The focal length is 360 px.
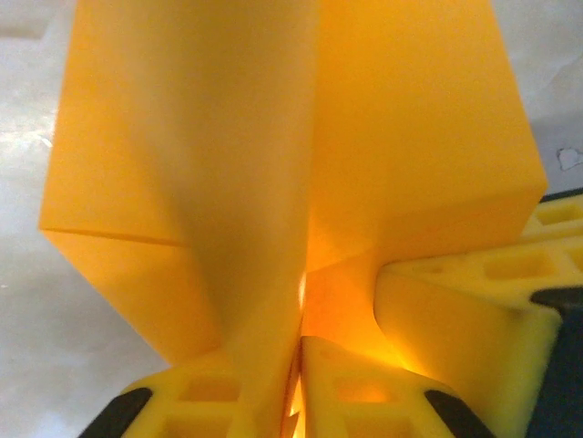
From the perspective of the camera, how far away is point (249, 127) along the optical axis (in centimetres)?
7.4

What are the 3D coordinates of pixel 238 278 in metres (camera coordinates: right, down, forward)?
(-0.011, 0.013, 0.081)

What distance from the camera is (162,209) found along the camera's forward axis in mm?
75

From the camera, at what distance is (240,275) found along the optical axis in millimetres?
81

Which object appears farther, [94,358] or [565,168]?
[565,168]

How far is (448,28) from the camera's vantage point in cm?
7.8

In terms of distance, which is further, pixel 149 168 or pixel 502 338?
pixel 149 168

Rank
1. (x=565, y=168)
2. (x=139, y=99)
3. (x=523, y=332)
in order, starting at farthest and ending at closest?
(x=565, y=168) → (x=139, y=99) → (x=523, y=332)

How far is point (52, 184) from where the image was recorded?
6.9cm

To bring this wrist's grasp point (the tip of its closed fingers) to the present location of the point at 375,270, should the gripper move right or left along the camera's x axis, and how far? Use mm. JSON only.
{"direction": "right", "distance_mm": 21}

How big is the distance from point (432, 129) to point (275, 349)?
0.06 meters

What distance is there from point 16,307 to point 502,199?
0.347 ft

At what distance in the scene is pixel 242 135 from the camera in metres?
0.07

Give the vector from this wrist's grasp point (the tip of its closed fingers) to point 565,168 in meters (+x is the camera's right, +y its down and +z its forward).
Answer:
(0.083, -0.050, 0.013)

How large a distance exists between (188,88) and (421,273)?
0.196 ft

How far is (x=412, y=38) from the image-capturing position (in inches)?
3.05

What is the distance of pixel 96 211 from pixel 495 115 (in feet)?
0.29

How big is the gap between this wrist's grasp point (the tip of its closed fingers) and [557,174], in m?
0.10

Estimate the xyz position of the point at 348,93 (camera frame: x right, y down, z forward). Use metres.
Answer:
(0.014, -0.028, 0.078)

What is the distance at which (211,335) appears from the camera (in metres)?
0.09

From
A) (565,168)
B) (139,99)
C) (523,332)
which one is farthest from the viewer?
(565,168)

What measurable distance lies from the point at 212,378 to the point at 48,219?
45 millimetres

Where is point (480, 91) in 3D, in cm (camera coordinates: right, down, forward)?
(4.3, -2.9, 7.9)

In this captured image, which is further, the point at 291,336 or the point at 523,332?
the point at 291,336

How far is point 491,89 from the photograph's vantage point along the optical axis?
7.9 centimetres
